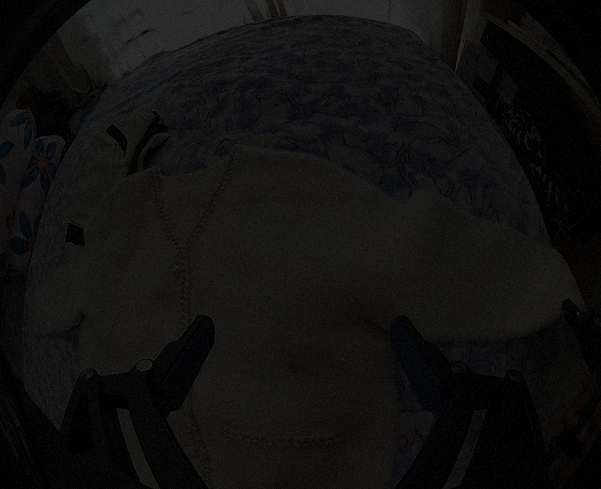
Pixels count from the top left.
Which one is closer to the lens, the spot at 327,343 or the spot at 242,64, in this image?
The spot at 327,343

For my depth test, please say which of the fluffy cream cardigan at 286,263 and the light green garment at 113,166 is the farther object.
The light green garment

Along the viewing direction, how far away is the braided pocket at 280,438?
18.3 cm

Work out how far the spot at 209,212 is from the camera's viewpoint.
29.4 cm

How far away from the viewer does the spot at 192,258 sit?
27.4 cm

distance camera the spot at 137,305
26.0 cm

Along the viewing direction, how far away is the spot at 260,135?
33.1 cm

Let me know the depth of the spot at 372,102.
33.1 cm

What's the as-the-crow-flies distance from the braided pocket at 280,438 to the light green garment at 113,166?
55.2 cm

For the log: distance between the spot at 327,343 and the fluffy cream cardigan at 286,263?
9.8 cm

